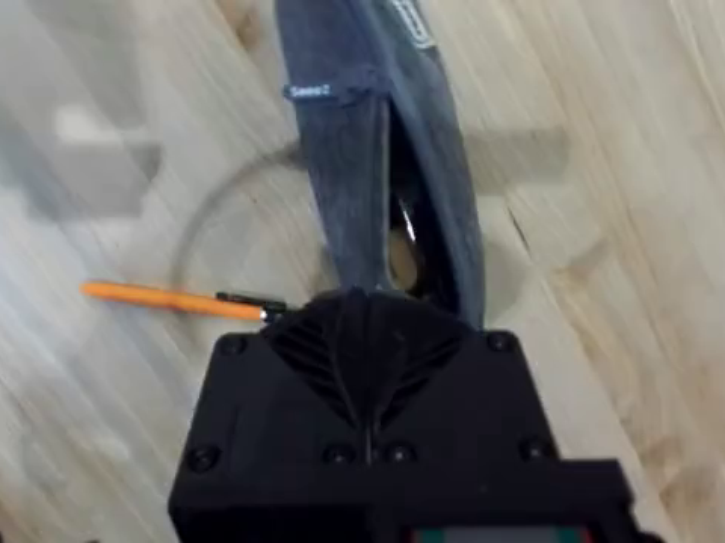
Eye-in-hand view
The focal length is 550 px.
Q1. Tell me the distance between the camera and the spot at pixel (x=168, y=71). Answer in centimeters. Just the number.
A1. 32.2

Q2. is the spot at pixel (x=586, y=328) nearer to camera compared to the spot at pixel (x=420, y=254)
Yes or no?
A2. No.

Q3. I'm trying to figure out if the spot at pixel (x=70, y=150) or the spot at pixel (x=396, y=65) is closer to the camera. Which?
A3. spot at pixel (x=396, y=65)

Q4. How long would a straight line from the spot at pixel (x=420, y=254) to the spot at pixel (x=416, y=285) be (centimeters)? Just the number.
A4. 1.9

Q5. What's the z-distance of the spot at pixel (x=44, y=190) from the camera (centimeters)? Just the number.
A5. 33.5

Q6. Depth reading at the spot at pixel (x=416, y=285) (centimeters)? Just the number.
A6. 32.2

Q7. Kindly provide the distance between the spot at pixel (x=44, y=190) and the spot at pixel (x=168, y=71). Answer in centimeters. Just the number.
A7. 10.6

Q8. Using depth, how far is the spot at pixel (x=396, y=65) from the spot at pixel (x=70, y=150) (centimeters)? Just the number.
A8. 21.4

